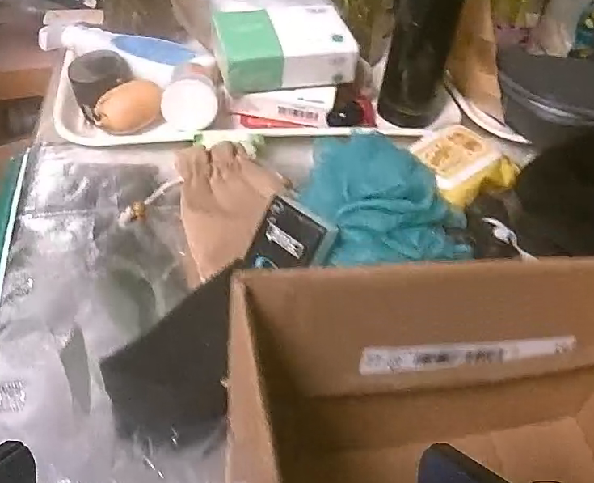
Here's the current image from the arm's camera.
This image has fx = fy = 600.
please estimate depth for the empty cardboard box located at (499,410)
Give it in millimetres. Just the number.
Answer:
356
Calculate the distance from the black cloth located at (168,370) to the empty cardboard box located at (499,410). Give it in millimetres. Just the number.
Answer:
209
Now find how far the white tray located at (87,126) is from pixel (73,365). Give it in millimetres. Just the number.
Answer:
270
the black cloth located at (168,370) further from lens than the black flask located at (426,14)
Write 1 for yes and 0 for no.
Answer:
0
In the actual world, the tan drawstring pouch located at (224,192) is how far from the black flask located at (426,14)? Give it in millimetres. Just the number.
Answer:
269
